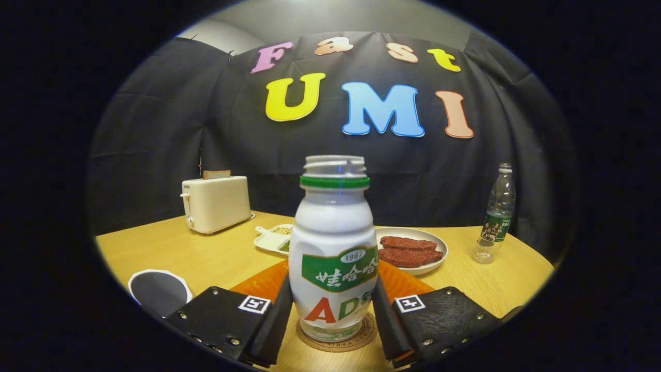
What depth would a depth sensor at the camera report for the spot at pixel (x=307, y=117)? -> Approx. 677 mm.
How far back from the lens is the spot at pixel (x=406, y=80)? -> Approx. 556 mm.
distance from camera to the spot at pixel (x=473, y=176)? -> Approx. 562 mm.
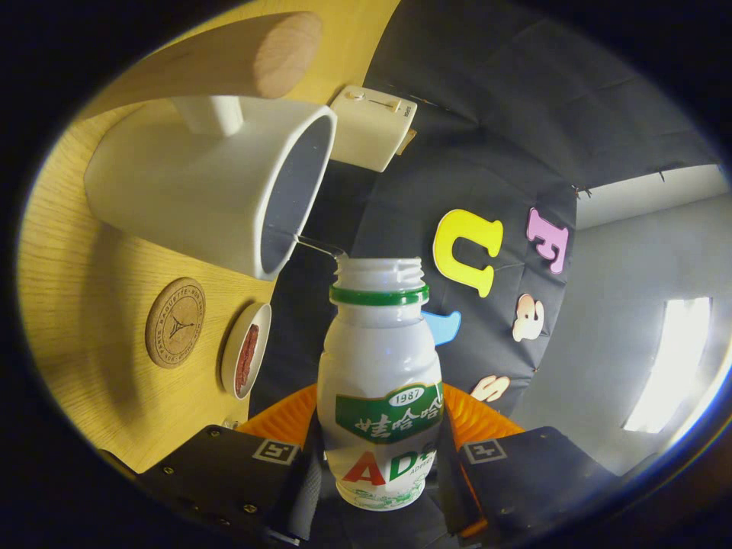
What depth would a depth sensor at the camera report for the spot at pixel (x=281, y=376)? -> Approx. 732 mm.
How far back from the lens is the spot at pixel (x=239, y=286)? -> Approx. 332 mm.
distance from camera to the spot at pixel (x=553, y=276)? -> Approx. 1018 mm.
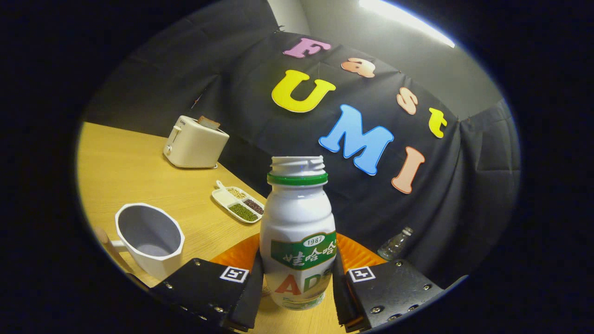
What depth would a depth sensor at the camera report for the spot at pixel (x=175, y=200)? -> Approx. 252 mm.
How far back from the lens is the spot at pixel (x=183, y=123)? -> Approx. 357 mm.
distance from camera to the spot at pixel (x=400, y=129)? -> Approx. 688 mm.
